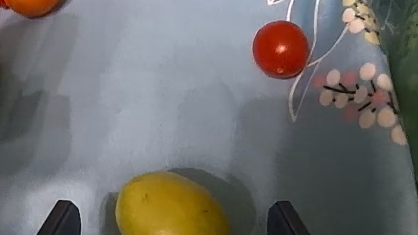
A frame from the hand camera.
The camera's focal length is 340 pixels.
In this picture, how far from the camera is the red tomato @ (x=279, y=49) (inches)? roughly 5.7 inches
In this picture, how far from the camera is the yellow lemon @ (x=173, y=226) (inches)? roughly 4.1 inches
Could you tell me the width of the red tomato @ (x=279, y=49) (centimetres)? roughly 2.7 centimetres
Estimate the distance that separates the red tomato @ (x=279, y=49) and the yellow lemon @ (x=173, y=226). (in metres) roughly 0.091 metres
